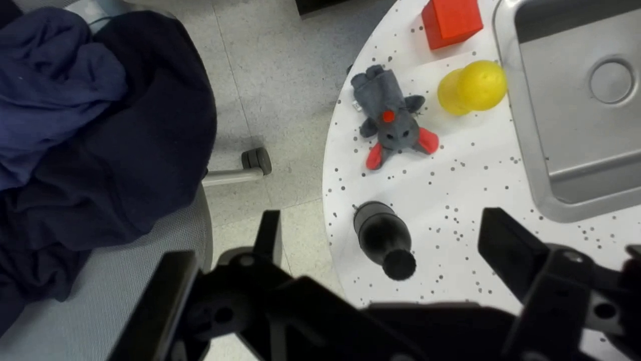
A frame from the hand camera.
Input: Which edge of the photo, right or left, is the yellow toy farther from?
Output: Left
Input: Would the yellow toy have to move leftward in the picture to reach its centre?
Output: Yes
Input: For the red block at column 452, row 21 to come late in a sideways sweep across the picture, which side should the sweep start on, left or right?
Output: Left
